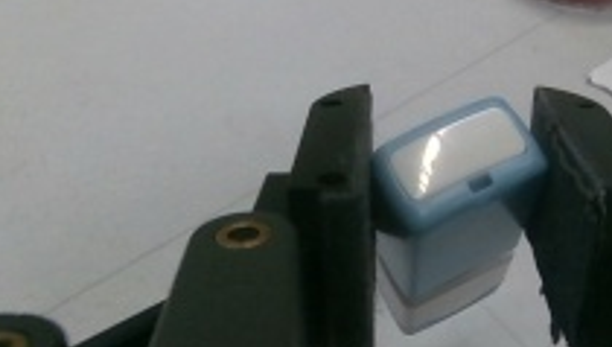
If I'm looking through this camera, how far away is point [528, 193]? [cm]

9.9cm

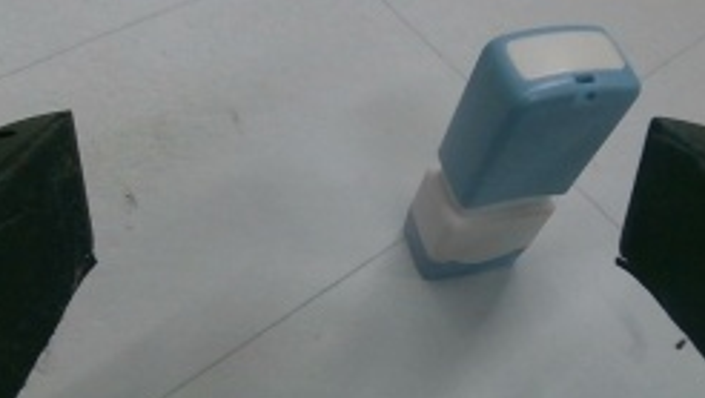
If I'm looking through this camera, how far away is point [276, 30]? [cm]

17.0cm

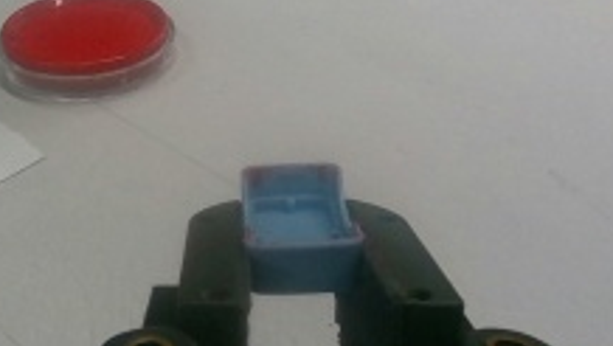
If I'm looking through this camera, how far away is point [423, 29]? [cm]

32.7cm

